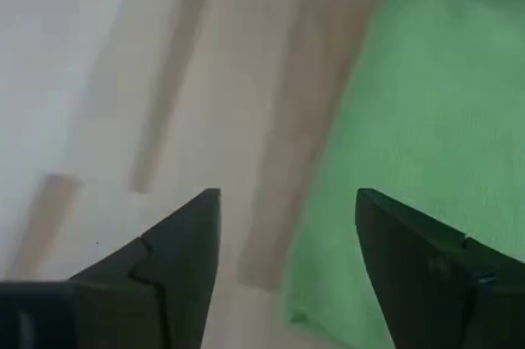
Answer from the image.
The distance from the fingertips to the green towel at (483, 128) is 11.7 centimetres.
